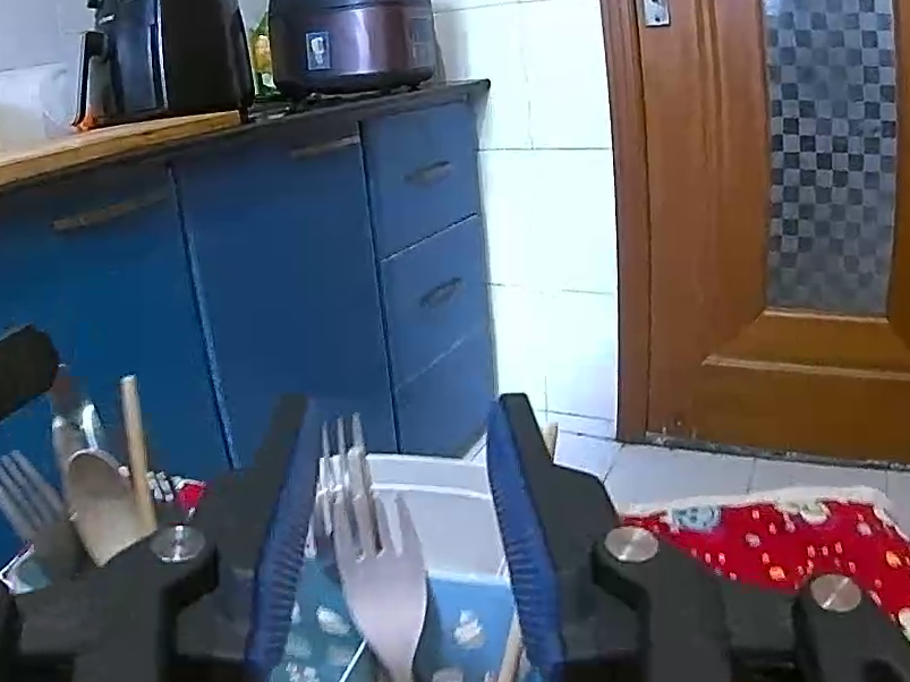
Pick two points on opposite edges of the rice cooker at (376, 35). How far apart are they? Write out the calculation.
Physical size ≈ 31.2 cm
Edge pixels: (270, 46), (435, 30)
Apparent size = √((435 - 270)² + (46 - 30)²) = 166 px
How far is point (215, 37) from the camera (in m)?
1.04
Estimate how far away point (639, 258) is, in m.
1.33
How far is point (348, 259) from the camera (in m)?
1.09
